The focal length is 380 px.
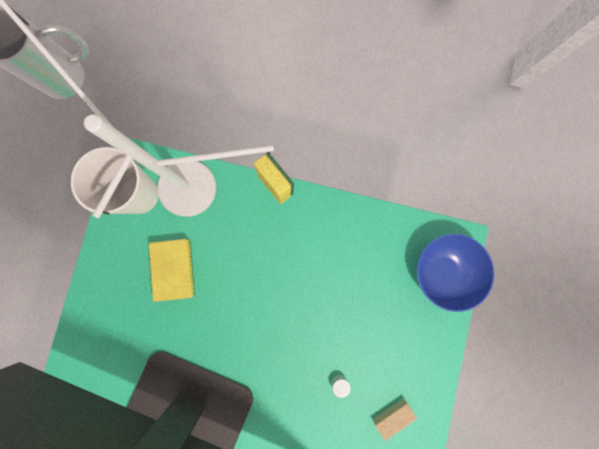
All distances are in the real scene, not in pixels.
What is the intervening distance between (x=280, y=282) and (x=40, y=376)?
0.438 m

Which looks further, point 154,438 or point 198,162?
point 198,162

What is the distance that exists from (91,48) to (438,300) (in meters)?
1.599

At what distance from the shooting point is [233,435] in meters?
0.721

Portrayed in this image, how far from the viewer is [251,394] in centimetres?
73.0

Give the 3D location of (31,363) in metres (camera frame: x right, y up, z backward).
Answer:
(-0.993, -0.515, -1.397)

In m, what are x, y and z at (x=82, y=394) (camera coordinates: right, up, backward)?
(-0.363, -0.285, -0.630)

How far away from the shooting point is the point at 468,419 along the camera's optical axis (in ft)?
4.669

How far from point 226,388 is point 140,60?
135.0cm

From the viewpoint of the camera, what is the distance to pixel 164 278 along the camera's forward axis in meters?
0.726

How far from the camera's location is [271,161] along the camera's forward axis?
60.3 cm

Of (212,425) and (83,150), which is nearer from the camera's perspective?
(212,425)

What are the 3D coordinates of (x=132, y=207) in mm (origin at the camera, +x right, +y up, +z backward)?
(-236, 24, -533)

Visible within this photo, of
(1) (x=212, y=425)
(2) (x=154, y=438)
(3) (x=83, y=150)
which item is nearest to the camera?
(2) (x=154, y=438)

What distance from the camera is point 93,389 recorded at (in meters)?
0.731

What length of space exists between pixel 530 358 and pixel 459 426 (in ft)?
1.250

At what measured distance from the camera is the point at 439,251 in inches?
30.17

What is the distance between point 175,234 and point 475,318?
3.982 ft

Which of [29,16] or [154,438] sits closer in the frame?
[154,438]

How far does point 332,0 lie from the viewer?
1.559m

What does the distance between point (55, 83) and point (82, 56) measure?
2.17 inches

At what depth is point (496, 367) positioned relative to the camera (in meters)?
1.444

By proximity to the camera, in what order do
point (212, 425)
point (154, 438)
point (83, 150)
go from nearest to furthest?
point (154, 438) → point (212, 425) → point (83, 150)
